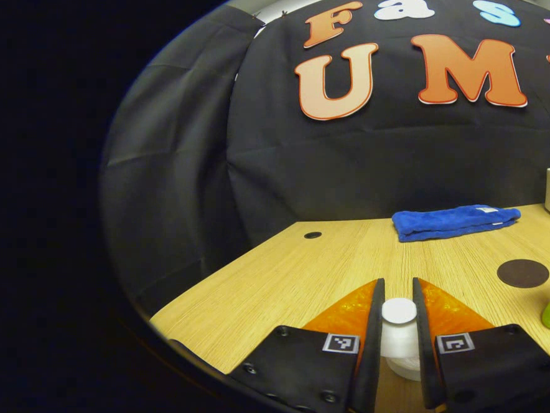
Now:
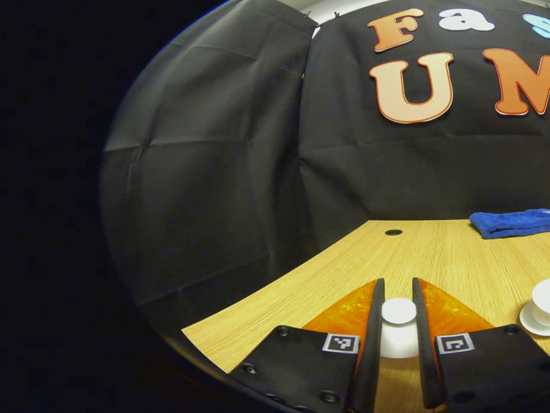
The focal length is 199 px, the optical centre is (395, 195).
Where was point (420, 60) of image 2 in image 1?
[344, 52]
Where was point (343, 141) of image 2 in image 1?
[265, 142]
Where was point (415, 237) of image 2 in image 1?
[330, 241]
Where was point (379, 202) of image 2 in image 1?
[303, 203]
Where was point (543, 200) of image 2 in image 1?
[477, 196]
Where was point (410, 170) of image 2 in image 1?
[329, 170]
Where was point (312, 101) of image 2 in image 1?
[239, 104]
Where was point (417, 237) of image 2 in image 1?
[332, 241]
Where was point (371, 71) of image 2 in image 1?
[297, 68]
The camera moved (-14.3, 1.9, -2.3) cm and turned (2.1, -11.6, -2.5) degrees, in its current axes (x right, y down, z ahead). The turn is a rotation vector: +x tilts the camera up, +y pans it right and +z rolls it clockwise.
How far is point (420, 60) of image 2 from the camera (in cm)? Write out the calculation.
Match in image 1: (344, 52)
Lens distortion: too large to triangulate
Depth by eye ≈ 59.7 cm
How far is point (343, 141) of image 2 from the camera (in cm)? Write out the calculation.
Match in image 1: (265, 142)
Lens distortion: too large to triangulate
Depth by eye ≈ 73.9 cm
